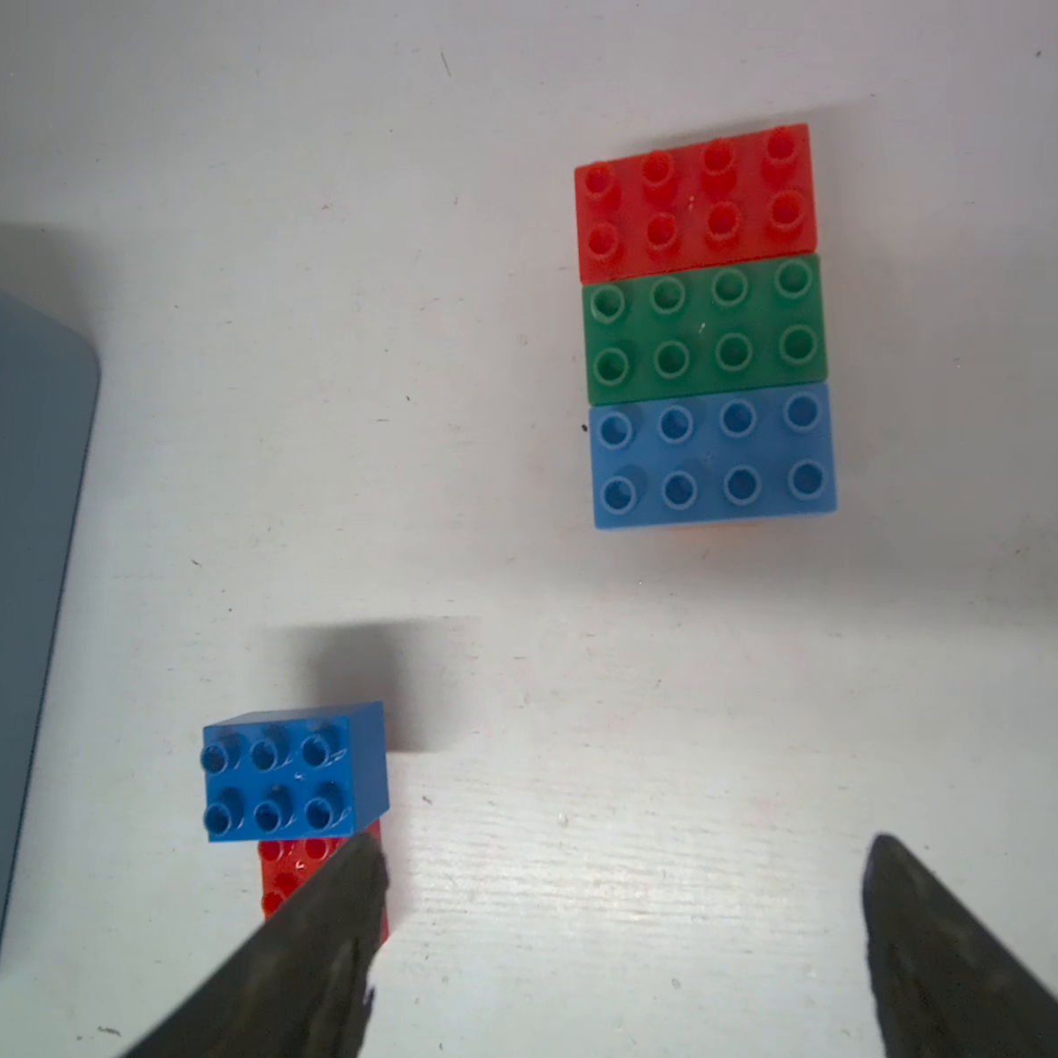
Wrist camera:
### 70 mm of clearance, enough for the green brick near (701, 326)?
yes

### How much distance separates the camera from the green brick near (701, 326) in millimetres?
Maybe 159 mm.

### Estimate the physical length of the green brick near (701, 326) from the picture. (Unit: millimetres)
Approximately 63 mm.

### How far away does the red brick near (693, 202) sit from the point where this was shot in millimetres?
The camera is 161 mm from the red brick near (693, 202).

### distance camera the blue brick near (715, 455)
(Unit: millimetres)
Its depth is about 156 mm.

